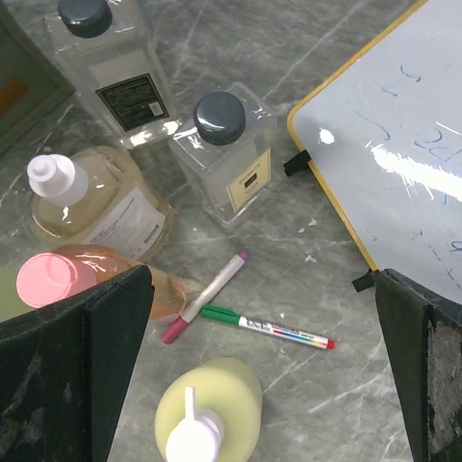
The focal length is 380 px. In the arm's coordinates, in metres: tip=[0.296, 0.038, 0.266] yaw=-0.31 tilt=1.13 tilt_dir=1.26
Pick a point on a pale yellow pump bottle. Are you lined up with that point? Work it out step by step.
Pale yellow pump bottle: pixel (210, 427)
Where the gripper would land, going straight down: (273, 305)
Error right in the picture ≈ -0.036 m
Error up in the picture ≈ -0.080 m
Picture right, in the arm's axes = (cos(yaw), sin(yaw)) = (cos(-0.31), sin(-0.31)) = (0.952, -0.305)
Picture up, in the arm's axes = (-sin(yaw), cos(yaw)) = (0.305, 0.952)
Move = error right × picture right + error up × picture up = -0.036 × (0.952, -0.305) + (-0.080) × (0.305, 0.952) = (-0.059, -0.065) m
Goal = tip + move = (0.296, 0.038) + (-0.059, -0.065) = (0.237, -0.027) m
Distance to move = √((-0.059)² + (-0.065)²) = 0.088 m
Lined up (within 0.02 m)? 0.088 ≥ 0.02, so no
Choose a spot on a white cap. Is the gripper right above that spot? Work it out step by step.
White cap: pixel (58, 180)
Where the gripper would land, going straight down: (273, 305)
Error right in the picture ≈ -0.136 m
Error up in the picture ≈ 0.067 m
Picture right, in the arm's axes = (cos(yaw), sin(yaw)) = (cos(-0.31), sin(-0.31)) = (0.952, -0.305)
Picture up, in the arm's axes = (-sin(yaw), cos(yaw)) = (0.305, 0.952)
Move = error right × picture right + error up × picture up = -0.136 × (0.952, -0.305) + 0.067 × (0.305, 0.952) = (-0.109, 0.105) m
Goal = tip + move = (0.296, 0.038) + (-0.109, 0.105) = (0.187, 0.143) m
Distance to move = √((-0.109)² + 0.105²) = 0.151 m
Lined up (within 0.02 m)? 0.151 ≥ 0.02, so no
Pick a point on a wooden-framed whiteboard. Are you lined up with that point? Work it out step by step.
Wooden-framed whiteboard: pixel (441, 143)
Where the gripper would land, going straight down: (273, 305)
Error right in the picture ≈ 0.156 m
Error up in the picture ≈ 0.145 m
Picture right, in the arm's axes = (cos(yaw), sin(yaw)) = (cos(-0.31), sin(-0.31)) = (0.952, -0.305)
Picture up, in the arm's axes = (-sin(yaw), cos(yaw)) = (0.305, 0.952)
Move = error right × picture right + error up × picture up = 0.156 × (0.952, -0.305) + 0.145 × (0.305, 0.952) = (0.193, 0.090) m
Goal = tip + move = (0.296, 0.038) + (0.193, 0.090) = (0.489, 0.128) m
Distance to move = √(0.193² + 0.090²) = 0.213 m
Lined up (within 0.02 m)? 0.213 ≥ 0.02, so no
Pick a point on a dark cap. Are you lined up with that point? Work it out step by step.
Dark cap: pixel (218, 115)
Where the gripper would land, going straight down: (273, 305)
Error right in the picture ≈ -0.037 m
Error up in the picture ≈ 0.116 m
Picture right, in the arm's axes = (cos(yaw), sin(yaw)) = (cos(-0.31), sin(-0.31)) = (0.952, -0.305)
Picture up, in the arm's axes = (-sin(yaw), cos(yaw)) = (0.305, 0.952)
Move = error right × picture right + error up × picture up = -0.037 × (0.952, -0.305) + 0.116 × (0.305, 0.952) = (0.000, 0.122) m
Goal = tip + move = (0.296, 0.038) + (0.000, 0.122) = (0.296, 0.160) m
Distance to move = √(0.000² + 0.122²) = 0.122 m
Lined up (within 0.02 m)? 0.122 ≥ 0.02, so no
